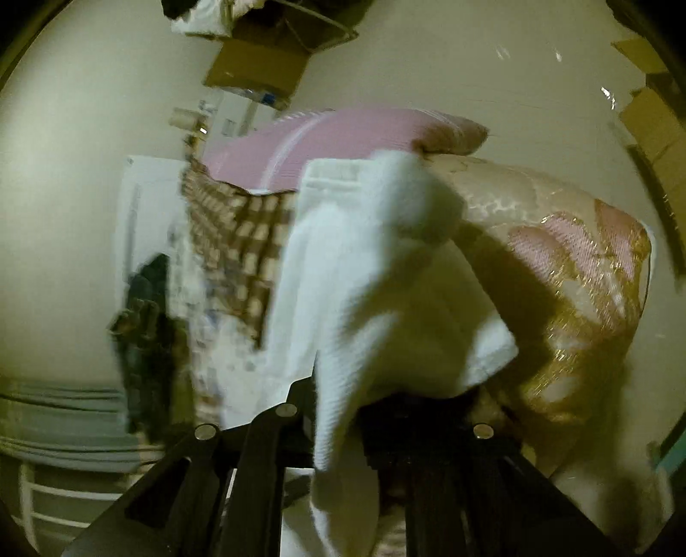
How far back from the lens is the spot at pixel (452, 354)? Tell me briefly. About 7.7 cm from the camera.
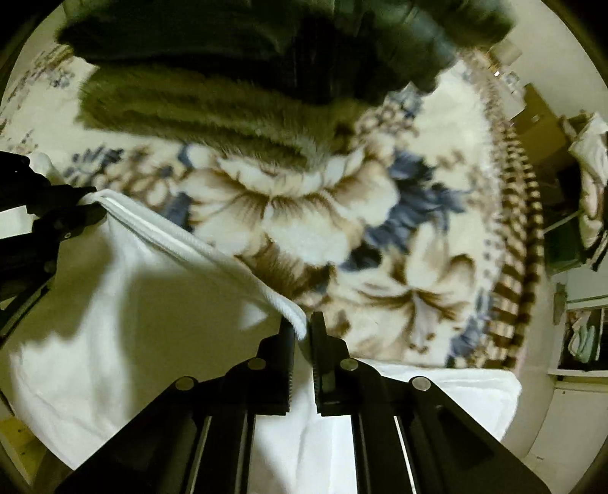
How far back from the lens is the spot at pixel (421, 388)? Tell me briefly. About 6.1 cm from the camera.
